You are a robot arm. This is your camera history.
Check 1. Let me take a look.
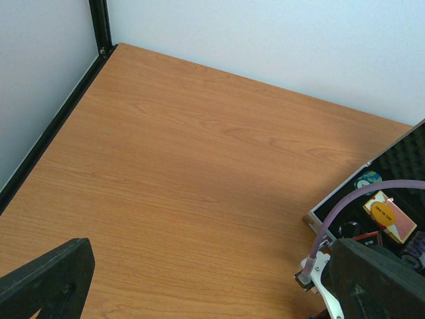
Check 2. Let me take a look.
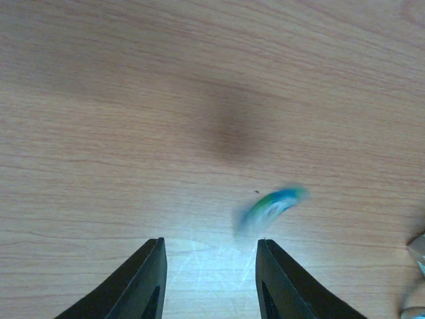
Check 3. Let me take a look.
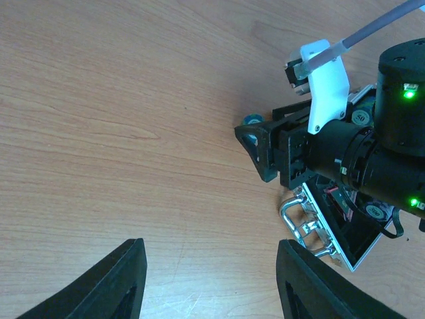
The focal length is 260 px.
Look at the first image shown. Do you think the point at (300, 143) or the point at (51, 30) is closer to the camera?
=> the point at (51, 30)
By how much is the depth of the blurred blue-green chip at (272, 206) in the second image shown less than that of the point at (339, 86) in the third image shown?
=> 5.8 centimetres
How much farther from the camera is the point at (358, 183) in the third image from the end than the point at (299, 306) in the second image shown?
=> 48.2 centimetres
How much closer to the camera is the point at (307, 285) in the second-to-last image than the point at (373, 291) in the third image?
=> 39.0 centimetres
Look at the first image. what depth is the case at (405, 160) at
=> 48.9 centimetres
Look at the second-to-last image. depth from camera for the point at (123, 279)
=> 6.4 centimetres
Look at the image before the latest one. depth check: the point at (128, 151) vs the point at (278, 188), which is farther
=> the point at (278, 188)
